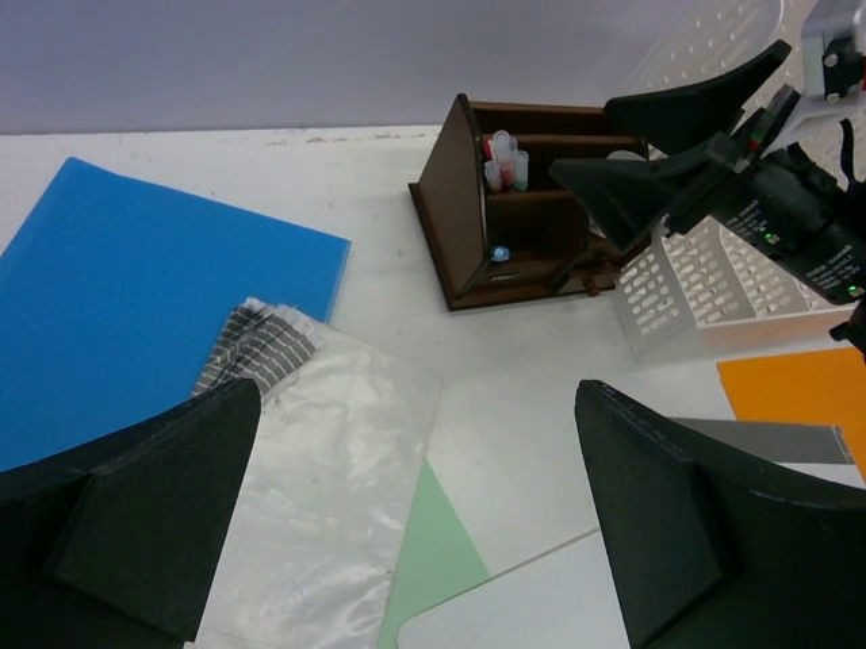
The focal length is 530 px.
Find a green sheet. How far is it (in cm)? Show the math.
Location: (440, 564)
Opposite edges: (401, 554), (489, 576)
Size in pixels = sqrt((489 - 401)^2 + (576 - 554)^2) = 91 px
True size: about 7.2 cm
Distance from the camera = focal length * true size / size in pixels = 530 * 7.2 / 91 = 41.9 cm
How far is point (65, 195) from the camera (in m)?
0.42
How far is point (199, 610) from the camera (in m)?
0.11
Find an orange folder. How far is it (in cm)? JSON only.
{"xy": [813, 386], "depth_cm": 61.5}
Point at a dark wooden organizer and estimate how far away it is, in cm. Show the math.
Location: (558, 257)
Opposite edges: (527, 104), (527, 299)
Size in pixels = 299 - 104 = 195 px
True size: about 17.6 cm
Distance from the camera = focal length * true size / size in pixels = 530 * 17.6 / 195 = 47.8 cm
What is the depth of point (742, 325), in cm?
50.2
